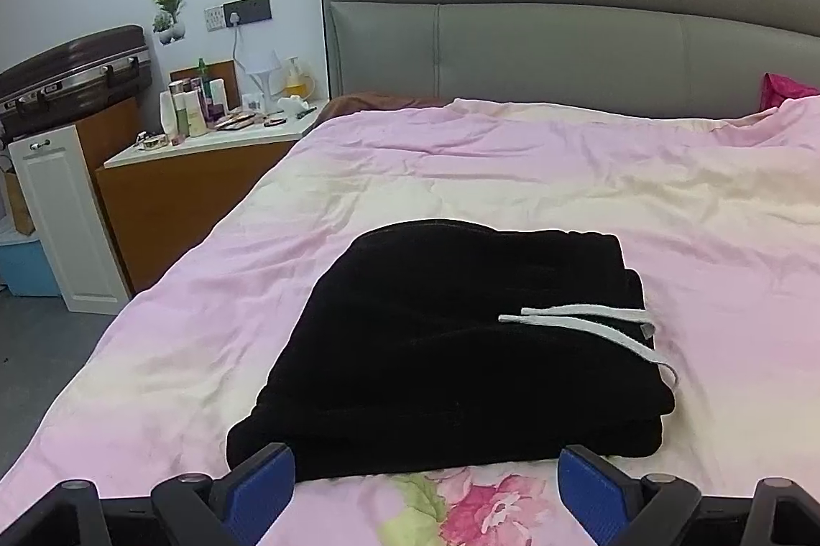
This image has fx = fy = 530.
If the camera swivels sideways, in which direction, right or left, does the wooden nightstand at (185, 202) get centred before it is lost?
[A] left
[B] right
[A] left
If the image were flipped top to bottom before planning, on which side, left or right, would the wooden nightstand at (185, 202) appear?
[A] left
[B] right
[A] left
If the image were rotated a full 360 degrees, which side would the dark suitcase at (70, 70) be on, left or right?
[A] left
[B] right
[A] left
